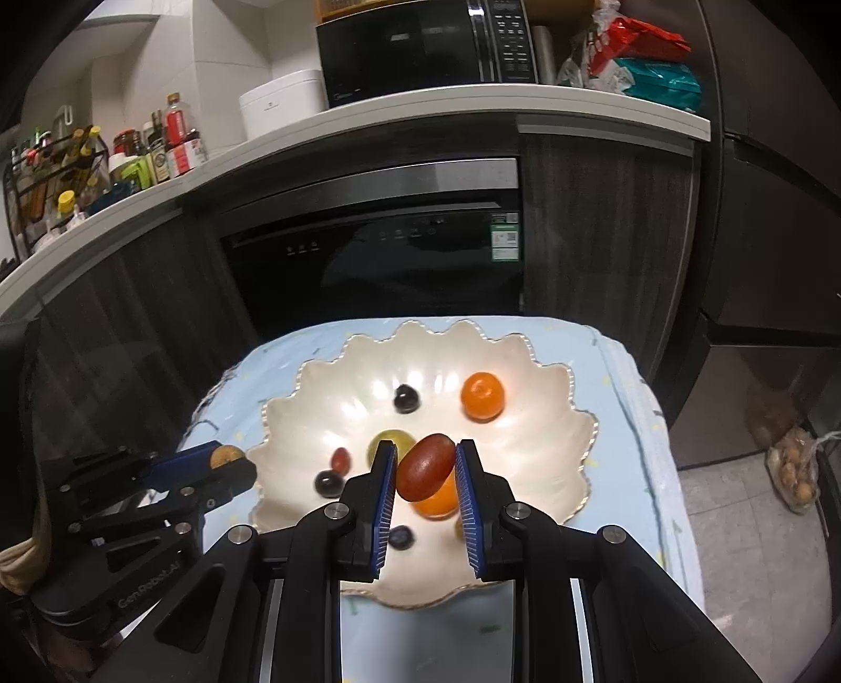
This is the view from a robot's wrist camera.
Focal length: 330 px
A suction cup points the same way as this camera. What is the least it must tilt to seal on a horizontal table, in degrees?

54°

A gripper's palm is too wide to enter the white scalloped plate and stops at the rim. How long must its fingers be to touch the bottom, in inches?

2.4 inches

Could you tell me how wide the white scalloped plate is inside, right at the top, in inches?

10.4 inches

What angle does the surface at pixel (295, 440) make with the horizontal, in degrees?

56°

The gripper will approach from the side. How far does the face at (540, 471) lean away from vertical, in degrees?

46°

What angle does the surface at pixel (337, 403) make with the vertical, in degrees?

40°

